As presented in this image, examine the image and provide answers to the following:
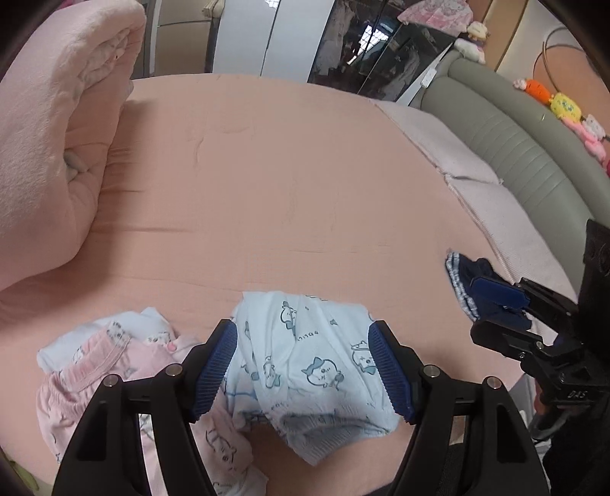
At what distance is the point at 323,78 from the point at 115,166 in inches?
70.30

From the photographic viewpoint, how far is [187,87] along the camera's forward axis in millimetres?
516

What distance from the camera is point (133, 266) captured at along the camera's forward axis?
0.23m

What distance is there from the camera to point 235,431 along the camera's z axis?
172mm

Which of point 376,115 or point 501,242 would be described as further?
point 376,115

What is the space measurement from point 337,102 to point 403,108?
0.36 m

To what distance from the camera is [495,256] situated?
1.538 feet

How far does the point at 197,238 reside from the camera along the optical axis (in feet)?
0.90

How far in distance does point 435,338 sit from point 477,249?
308mm

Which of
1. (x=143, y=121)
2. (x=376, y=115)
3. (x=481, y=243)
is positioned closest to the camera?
(x=143, y=121)

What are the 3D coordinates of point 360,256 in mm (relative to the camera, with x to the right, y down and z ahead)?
(87, -6, 336)

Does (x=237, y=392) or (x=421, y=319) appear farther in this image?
(x=421, y=319)

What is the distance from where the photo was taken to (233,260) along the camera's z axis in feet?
0.90

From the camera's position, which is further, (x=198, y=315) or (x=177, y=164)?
(x=177, y=164)

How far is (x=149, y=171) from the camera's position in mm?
307

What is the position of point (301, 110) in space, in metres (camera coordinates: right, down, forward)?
(0.001, -0.424, 0.567)

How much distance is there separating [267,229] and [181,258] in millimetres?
122

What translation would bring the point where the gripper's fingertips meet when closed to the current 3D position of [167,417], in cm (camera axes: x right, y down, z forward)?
(-4.0, 1.3, -8.0)

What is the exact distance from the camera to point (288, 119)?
1.688 feet

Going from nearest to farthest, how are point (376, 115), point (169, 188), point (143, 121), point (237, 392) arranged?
point (237, 392), point (169, 188), point (143, 121), point (376, 115)

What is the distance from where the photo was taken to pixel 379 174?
48.4 cm

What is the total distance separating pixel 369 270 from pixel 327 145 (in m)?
0.32

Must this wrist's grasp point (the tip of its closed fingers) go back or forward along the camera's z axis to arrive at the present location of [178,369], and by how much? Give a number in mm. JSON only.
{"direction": "back", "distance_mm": 58}

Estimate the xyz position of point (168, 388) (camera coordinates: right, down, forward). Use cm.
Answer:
(-4.6, 4.5, 6.3)

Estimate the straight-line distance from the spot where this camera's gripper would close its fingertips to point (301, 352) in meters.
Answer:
0.09

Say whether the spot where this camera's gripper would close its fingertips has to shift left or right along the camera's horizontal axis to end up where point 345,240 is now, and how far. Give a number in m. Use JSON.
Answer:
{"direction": "right", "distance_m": 0.066}

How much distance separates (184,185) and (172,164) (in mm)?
65
